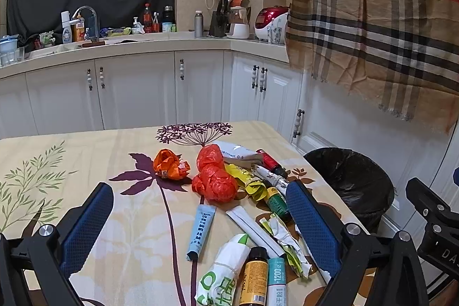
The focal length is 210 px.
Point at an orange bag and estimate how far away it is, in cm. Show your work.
Pixel: (167, 165)
Edge pixels: (162, 177), (177, 156)
Size in pixels = √((177 − 162)² + (177 − 156)²) = 26 px
Physical size ≈ 4.1 cm
Distance from the camera = focal length × physical size / size in pixels = 210 × 4.1 / 26 = 33.1 cm
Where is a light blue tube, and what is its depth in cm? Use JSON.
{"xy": [206, 212], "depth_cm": 25.6}
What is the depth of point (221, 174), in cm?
27.3
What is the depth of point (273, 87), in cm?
92.0
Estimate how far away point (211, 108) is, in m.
1.34
